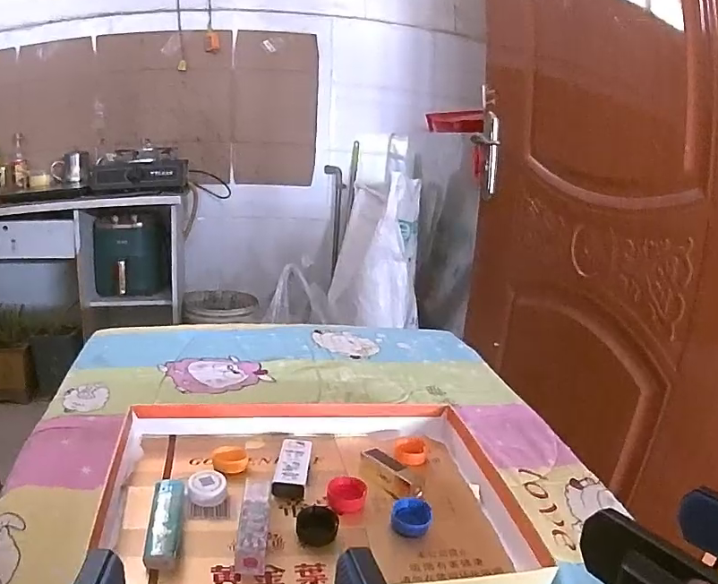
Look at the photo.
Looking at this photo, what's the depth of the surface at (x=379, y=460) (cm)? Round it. 43 centimetres or so.
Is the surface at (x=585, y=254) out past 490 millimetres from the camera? yes
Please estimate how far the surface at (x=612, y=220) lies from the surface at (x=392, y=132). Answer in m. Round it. 1.61 metres or so.
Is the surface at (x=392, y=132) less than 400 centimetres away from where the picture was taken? yes
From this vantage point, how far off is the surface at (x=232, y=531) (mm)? Estimated at 348 millimetres.
